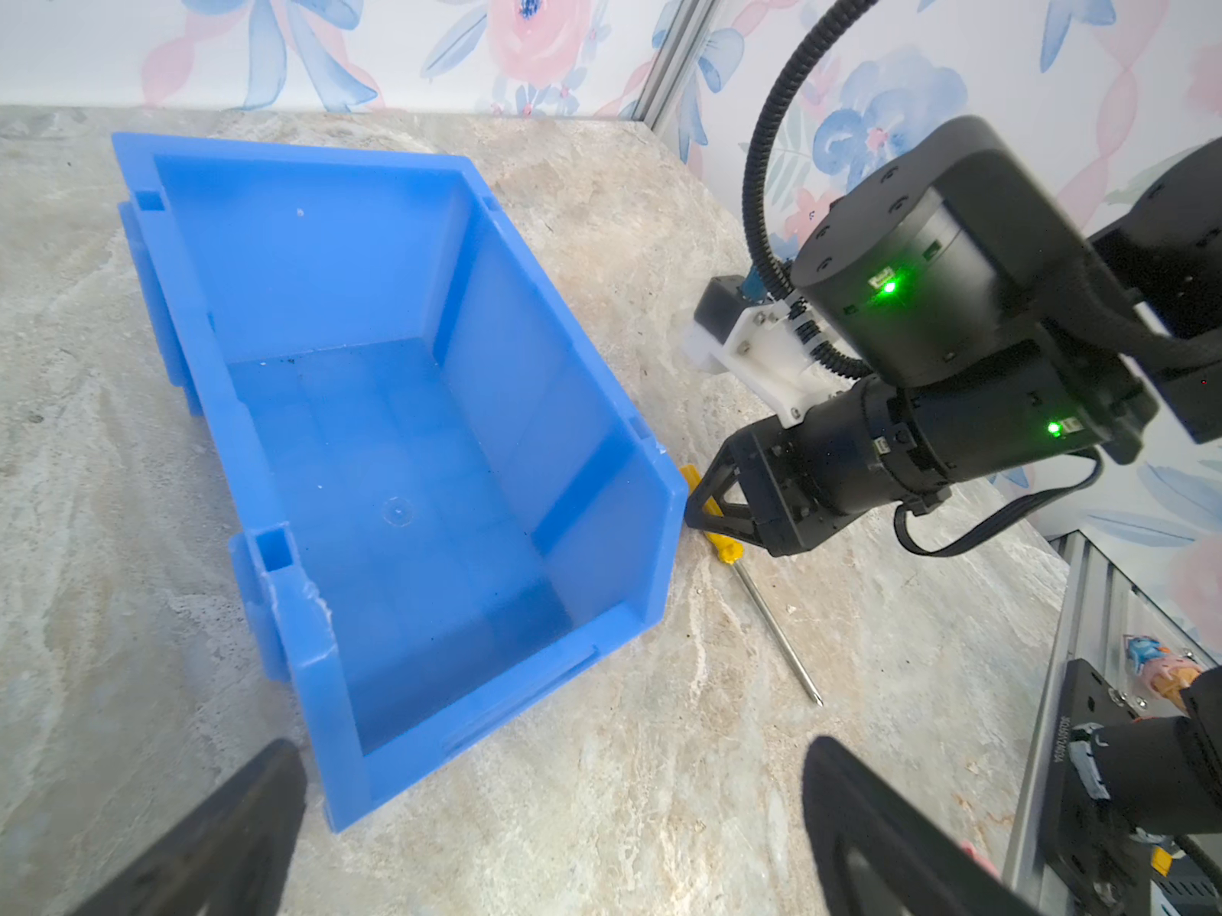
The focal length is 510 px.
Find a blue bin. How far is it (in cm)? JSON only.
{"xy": [456, 485], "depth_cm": 29.5}
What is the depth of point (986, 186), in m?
0.151
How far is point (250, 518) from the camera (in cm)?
13.7
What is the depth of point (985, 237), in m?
0.158
